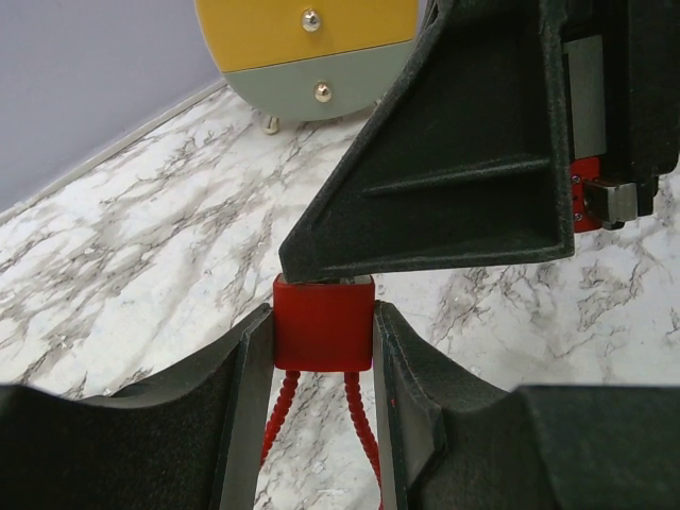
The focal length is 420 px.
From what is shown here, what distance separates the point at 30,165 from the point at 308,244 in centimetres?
58.6

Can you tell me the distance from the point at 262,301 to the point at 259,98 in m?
0.260

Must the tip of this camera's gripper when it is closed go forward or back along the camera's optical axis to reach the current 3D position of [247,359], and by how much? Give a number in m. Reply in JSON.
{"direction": "back", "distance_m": 0.054}

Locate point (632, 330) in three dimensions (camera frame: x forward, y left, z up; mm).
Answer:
(308, -216, -52)

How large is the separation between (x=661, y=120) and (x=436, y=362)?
0.240 feet

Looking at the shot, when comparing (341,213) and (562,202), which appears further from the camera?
(341,213)

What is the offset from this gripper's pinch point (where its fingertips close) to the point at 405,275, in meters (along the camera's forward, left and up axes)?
(0.219, -0.061, 0.005)

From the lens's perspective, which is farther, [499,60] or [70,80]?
[70,80]

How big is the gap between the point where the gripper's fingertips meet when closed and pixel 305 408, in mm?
178

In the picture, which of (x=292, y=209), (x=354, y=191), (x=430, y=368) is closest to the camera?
(x=430, y=368)

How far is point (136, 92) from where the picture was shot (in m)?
0.605

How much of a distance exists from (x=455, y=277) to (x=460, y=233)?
0.252 m

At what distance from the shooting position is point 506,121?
0.108m

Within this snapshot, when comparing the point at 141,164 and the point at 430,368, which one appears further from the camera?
the point at 141,164

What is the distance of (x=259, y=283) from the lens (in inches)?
15.13

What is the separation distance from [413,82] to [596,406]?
92 millimetres

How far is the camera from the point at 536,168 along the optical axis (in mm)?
102

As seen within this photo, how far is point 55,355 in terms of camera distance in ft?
1.185

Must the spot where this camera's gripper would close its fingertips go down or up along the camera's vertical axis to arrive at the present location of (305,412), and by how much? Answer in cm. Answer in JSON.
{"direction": "down", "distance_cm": 9.1}

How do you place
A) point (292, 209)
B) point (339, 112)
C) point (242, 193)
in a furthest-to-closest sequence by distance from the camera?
1. point (339, 112)
2. point (242, 193)
3. point (292, 209)

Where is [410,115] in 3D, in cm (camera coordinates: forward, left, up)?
(11.1, -1.8, 3.9)

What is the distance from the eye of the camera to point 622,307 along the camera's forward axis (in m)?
0.321

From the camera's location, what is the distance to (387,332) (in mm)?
112

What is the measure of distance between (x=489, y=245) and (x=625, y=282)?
292mm

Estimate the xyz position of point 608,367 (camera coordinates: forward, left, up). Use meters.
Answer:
(0.293, -0.188, -0.076)

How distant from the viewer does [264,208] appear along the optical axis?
0.452 meters

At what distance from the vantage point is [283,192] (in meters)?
0.466
